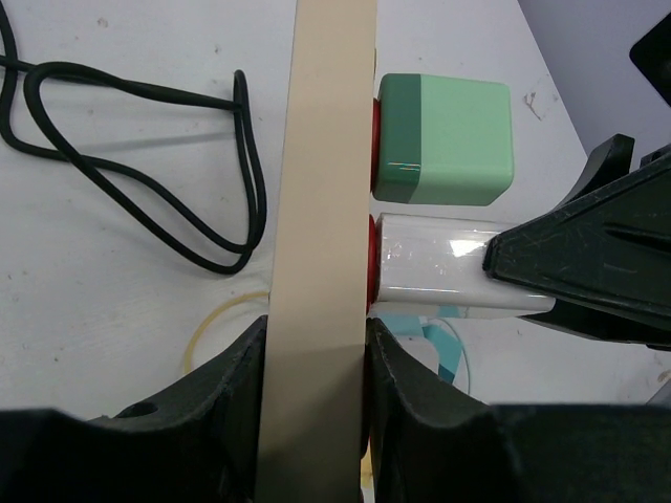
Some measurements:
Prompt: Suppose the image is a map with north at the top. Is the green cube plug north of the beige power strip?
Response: yes

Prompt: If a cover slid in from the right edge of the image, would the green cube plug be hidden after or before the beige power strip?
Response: before

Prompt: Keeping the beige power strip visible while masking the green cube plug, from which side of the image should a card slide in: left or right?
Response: right

